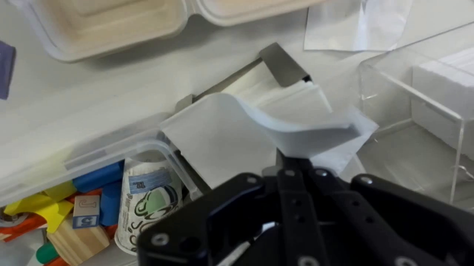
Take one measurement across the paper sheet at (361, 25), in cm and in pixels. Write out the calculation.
Physical span: about 11.9 cm
Edge pixels: (307, 25), (405, 25)
Apparent span = 405 - 307 = 98 px
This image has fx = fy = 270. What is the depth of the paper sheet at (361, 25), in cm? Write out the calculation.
Distance from the camera = focal length * physical span / apparent span = 270 * 11.9 / 98 = 32.8 cm
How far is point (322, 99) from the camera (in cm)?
21.2
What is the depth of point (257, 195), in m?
0.12
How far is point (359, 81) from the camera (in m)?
0.35
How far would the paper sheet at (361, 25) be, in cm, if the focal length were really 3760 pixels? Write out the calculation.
Distance from the camera = focal length * physical span / apparent span = 3760 * 11.9 / 98 = 456.6 cm
